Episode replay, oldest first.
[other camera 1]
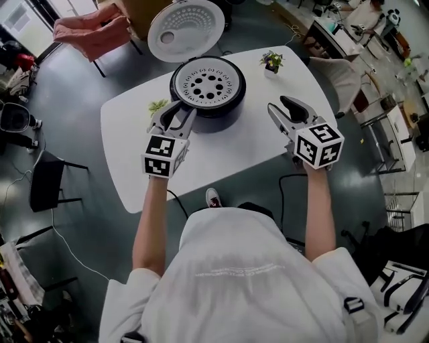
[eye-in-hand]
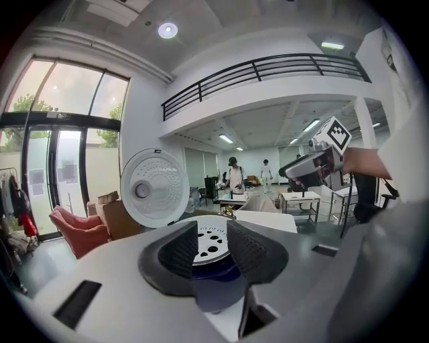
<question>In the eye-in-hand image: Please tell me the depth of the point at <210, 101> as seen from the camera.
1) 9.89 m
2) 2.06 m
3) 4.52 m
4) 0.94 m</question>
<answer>2) 2.06 m</answer>
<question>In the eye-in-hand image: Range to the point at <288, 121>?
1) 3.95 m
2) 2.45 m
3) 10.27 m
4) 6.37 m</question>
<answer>2) 2.45 m</answer>
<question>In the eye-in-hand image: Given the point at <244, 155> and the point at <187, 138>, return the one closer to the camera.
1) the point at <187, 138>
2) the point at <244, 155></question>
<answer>1) the point at <187, 138></answer>
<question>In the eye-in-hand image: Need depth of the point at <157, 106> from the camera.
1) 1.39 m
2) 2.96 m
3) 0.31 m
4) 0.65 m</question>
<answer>2) 2.96 m</answer>
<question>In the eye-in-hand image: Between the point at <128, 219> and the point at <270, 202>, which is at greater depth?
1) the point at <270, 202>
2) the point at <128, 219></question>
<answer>2) the point at <128, 219></answer>
